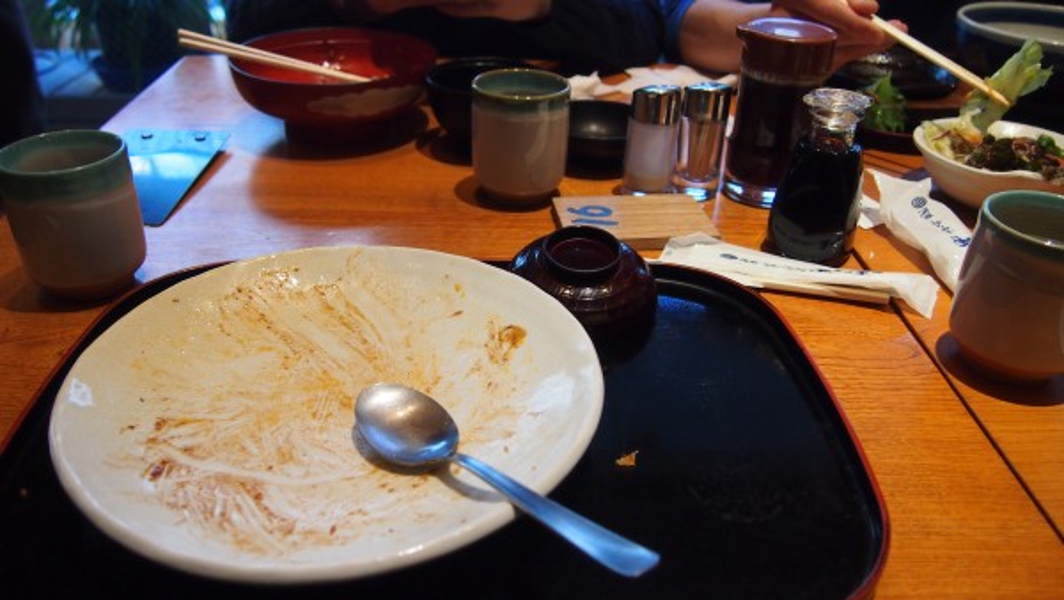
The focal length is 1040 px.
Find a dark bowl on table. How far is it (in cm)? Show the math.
Pixel: (328, 94)
Edge pixels: (238, 89), (428, 70)
Apparent span = sqrt((428 - 238)^2 + (89 - 70)^2) = 191 px
True span ≈ 16.5 cm
Depth = focal length * true span / apparent span = 1040 * 16.5 / 191 = 89.8 cm
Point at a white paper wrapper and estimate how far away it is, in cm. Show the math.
Pixel: (800, 272)
Edge pixels: (665, 251), (935, 297)
Apparent span = sqrt((935 - 665)^2 + (297 - 251)^2) = 274 px
True span ≈ 19.0 cm
Depth = focal length * true span / apparent span = 1040 * 19.0 / 274 = 72.1 cm
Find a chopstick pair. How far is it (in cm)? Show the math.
Pixel: (261, 55)
Edge pixels: (178, 36), (369, 80)
Apparent span = sqrt((369 - 178)^2 + (80 - 36)^2) = 196 px
True span ≈ 16.0 cm
Depth = focal length * true span / apparent span = 1040 * 16.0 / 196 = 84.9 cm
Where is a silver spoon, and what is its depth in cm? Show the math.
Pixel: (437, 444)
Edge pixels: (359, 398), (646, 568)
Apparent span = sqrt((646 - 359)^2 + (568 - 398)^2) = 334 px
True span ≈ 17.6 cm
Depth = focal length * true span / apparent span = 1040 * 17.6 / 334 = 54.8 cm
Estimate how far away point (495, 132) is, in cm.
79.6
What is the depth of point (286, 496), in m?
0.528
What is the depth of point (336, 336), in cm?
63.6
